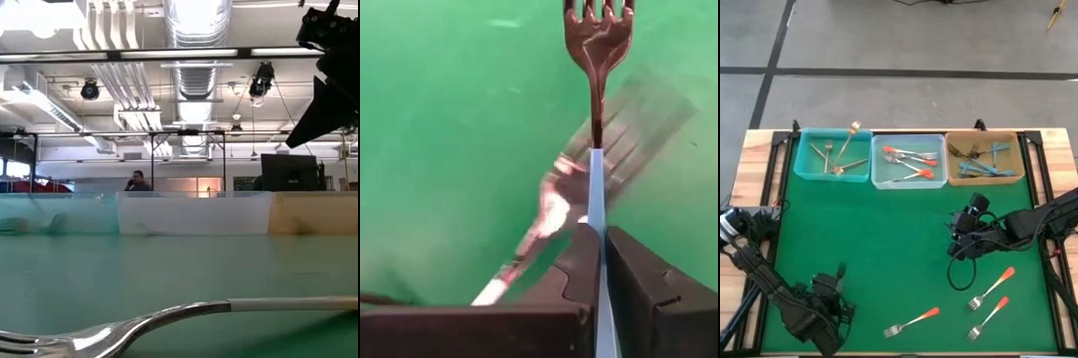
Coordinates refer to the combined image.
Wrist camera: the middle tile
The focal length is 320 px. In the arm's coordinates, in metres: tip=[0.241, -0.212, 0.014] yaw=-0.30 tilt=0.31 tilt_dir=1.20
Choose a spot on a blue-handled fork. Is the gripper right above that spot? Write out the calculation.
Blue-handled fork: pixel (598, 60)
Spot straight below the gripper: (596, 226)
Offset right in the image ≈ -0.001 m
Offset up in the image ≈ 0.057 m
Image right, in the arm's axes = (cos(yaw), sin(yaw)) = (cos(-0.30), sin(-0.30)) = (0.955, -0.296)
Image up, in the arm's axes = (-sin(yaw), cos(yaw)) = (0.296, 0.955)
Move = offset right × image right + offset up × image up = -0.001 × (0.955, -0.296) + 0.057 × (0.296, 0.955) = (0.016, 0.055) m
Target = tip + move = (0.241, -0.212) + (0.016, 0.055) = (0.257, -0.157) m
Length of the move = √(0.016² + 0.055²) = 0.057 m
Lined up (within 0.02 m)? 0.057 ≥ 0.02, so no
